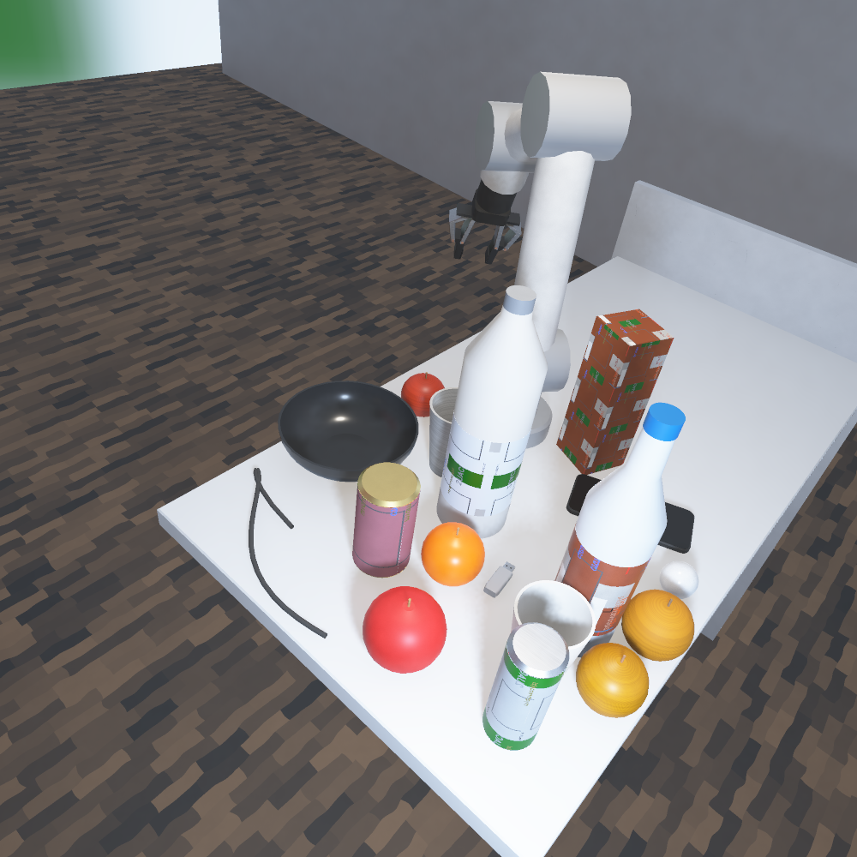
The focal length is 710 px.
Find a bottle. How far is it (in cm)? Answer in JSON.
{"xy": [493, 417], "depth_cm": 73.6}
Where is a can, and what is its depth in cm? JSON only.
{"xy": [385, 518], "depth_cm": 72.9}
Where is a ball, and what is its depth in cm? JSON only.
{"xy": [679, 579], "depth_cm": 79.7}
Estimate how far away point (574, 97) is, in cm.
73.9
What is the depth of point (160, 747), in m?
1.43
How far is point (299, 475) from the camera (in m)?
0.90
